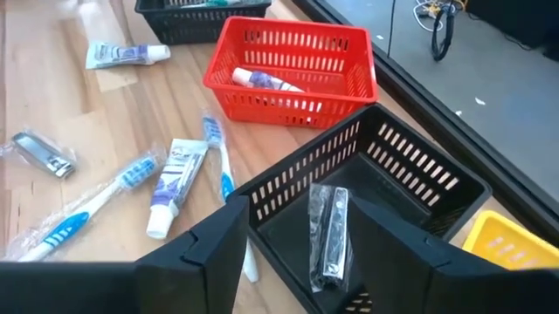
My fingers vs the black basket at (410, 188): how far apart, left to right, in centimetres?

Right: 10.6 centimetres.

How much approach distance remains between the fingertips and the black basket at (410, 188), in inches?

5.0 inches.

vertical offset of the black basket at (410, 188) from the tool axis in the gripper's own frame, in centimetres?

Down: 5.6 centimetres.

